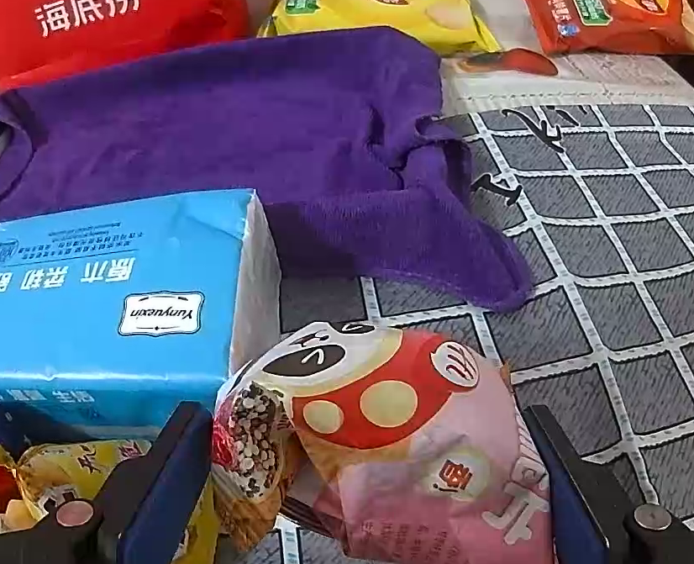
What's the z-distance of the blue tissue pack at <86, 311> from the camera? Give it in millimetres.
156 mm

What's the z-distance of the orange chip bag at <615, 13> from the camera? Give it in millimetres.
374 mm

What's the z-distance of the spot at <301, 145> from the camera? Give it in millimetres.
299 mm

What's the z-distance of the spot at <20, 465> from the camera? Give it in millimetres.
108 mm

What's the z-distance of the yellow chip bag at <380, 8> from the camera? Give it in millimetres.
371 mm

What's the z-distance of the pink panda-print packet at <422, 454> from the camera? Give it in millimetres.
89 mm

